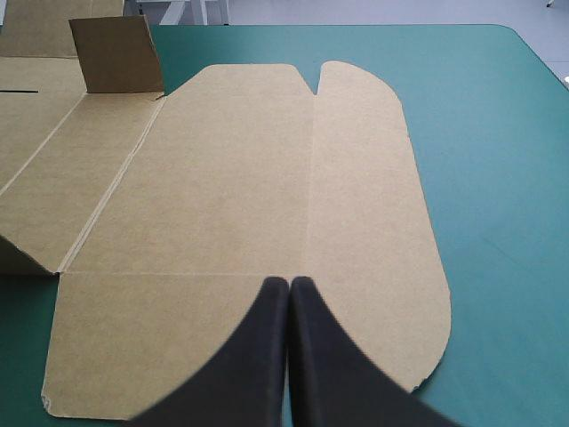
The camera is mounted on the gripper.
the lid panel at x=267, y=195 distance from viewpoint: 31.8 centimeters.
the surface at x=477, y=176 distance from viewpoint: 34.3 centimeters.
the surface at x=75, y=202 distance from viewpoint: 31.8 centimeters.
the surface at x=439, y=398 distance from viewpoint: 21.5 centimeters.
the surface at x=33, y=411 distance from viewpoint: 21.1 centimeters.
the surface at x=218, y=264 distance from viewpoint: 27.1 centimeters.
